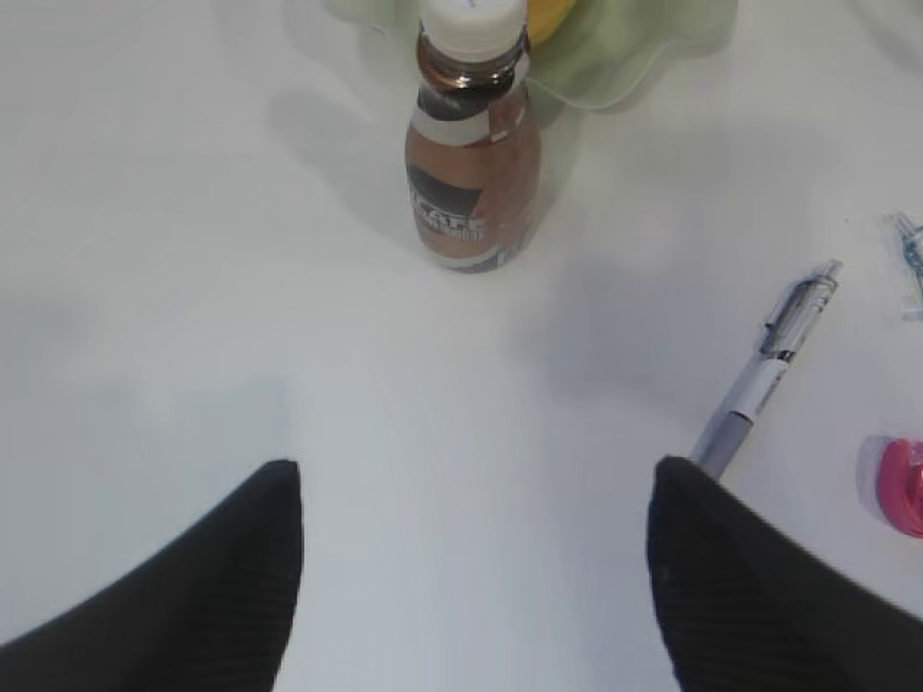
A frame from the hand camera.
Operator: Relative to my gripper, is the pen on the left or the right?
Robot: Right.
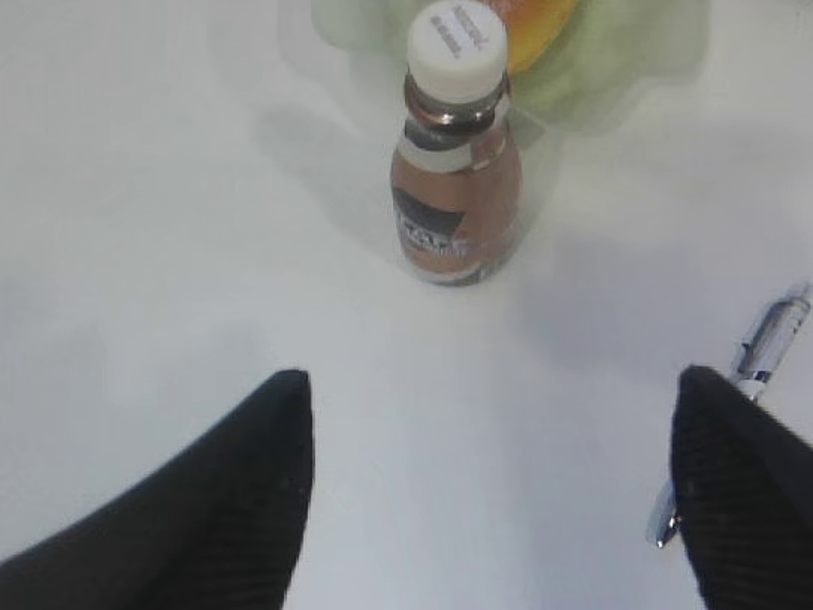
Operator: Relative to my gripper, is the pen near (x=765, y=349) on the left or the right?
Robot: Right.
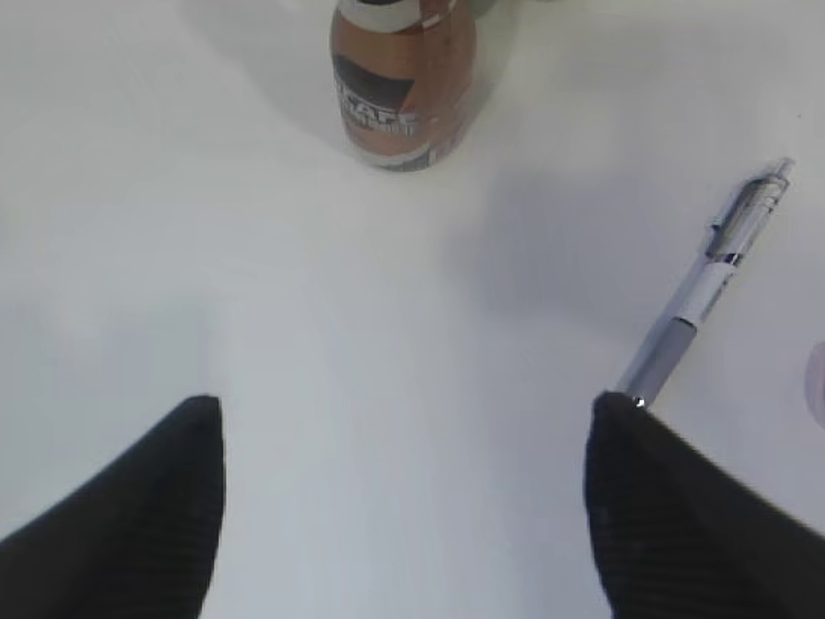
Operator: Relative to my gripper, is the pen on the left or the right?
Robot: Right.
